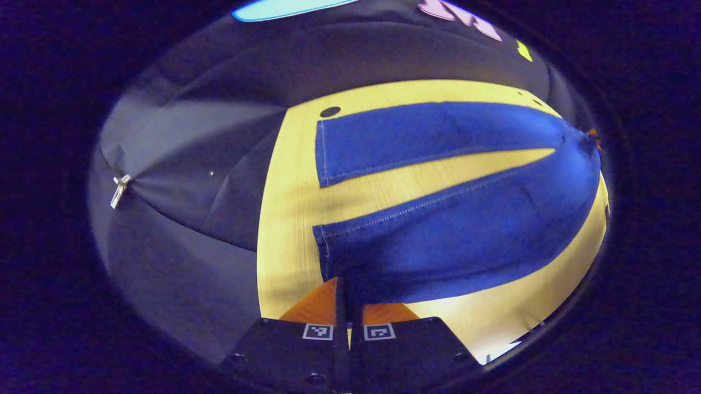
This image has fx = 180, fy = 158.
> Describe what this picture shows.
A fisheye view from a gripper shows a blue garment with two legs or sleeves laid out on a light wooden surface, with dark fabric around it.
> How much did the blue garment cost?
Can't tell from the photo.
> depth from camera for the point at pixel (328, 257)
18.5cm
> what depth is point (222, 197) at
41.7cm
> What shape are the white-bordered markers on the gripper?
They are roughly square.
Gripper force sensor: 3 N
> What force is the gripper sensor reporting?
3 N
